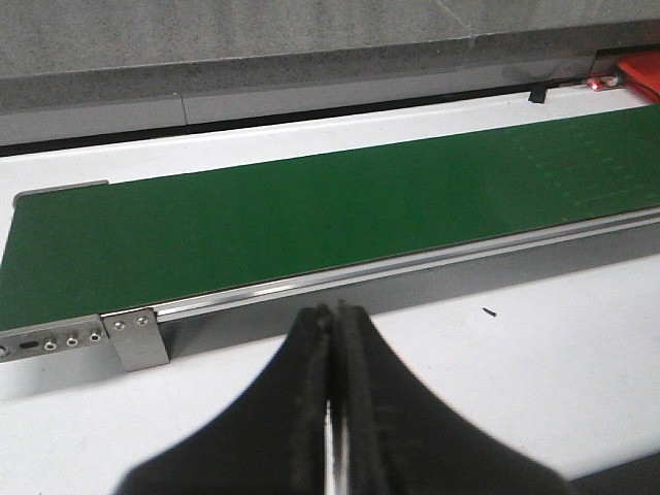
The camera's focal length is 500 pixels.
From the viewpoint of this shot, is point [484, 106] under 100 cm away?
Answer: yes
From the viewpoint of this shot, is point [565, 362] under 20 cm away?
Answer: no
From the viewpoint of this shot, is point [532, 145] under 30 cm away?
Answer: no
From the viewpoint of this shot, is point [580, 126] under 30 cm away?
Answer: no
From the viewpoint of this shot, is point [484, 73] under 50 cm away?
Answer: no
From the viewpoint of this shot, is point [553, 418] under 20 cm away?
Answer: no
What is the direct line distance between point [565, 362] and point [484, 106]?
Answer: 40.7 cm
